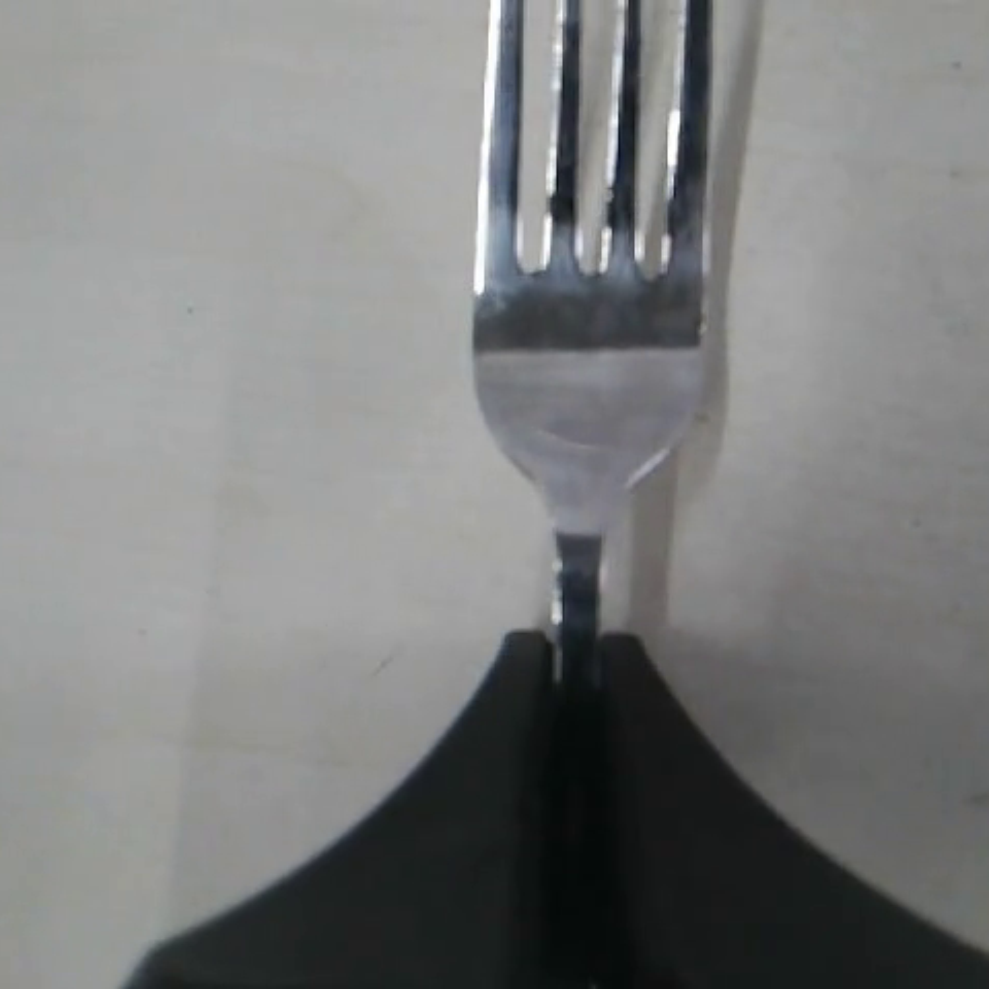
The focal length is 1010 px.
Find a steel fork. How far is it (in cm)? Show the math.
Pixel: (590, 361)
Endpoints: (475, 344), (701, 349)
Span in the image = √((701 − 475)² + (349 − 344)²) = 226 px
Actual span ≈ 2.7 cm
Distance = focal length × actual span ÷ span in the image = 1010 × 2.7 ÷ 226 = 12.1 cm
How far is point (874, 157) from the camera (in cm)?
12.3
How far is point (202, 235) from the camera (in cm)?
14.8
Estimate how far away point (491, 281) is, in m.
0.123
